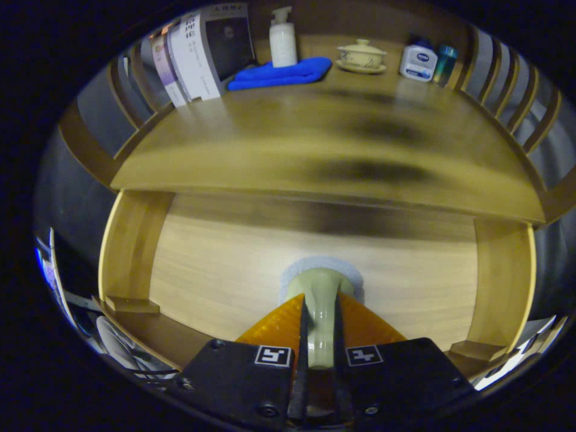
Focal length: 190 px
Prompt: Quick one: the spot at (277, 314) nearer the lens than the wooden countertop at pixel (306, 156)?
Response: Yes

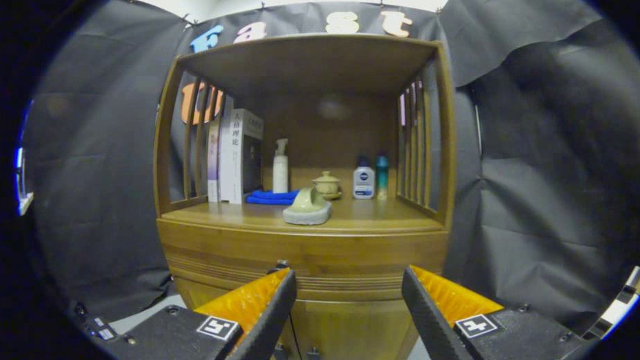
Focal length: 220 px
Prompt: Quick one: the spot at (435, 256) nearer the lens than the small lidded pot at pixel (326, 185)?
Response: Yes

